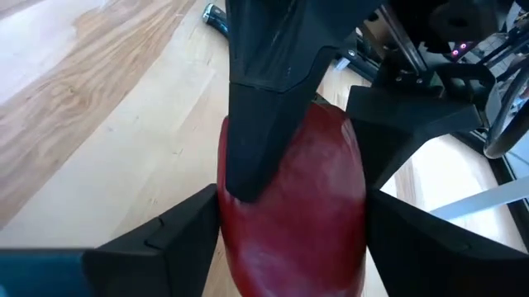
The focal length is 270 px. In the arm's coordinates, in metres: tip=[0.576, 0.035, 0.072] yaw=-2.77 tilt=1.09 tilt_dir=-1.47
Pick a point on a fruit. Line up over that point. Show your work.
Fruit: pixel (294, 198)
Where the gripper would land: (291, 195)
Error right in the picture ≈ -0.011 m
Error up in the picture ≈ -0.013 m
Picture right, in the arm's axes = (cos(yaw), sin(yaw)) = (cos(-2.77), sin(-2.77)) = (-0.932, -0.363)
Picture up, in the arm's axes = (-sin(yaw), cos(yaw)) = (0.363, -0.932)
Move = error right · picture right + error up · picture up = -0.011 · (-0.932, -0.363) + (-0.013) · (0.363, -0.932) = (0.006, 0.016) m
Goal = tip + move = (0.576, 0.035) + (0.006, 0.016) = (0.582, 0.051) m
Length of the move = √(0.006² + 0.016²) = 0.017 m
Lined up before moving (within 0.02 m)? 0.017 < 0.02, so yes
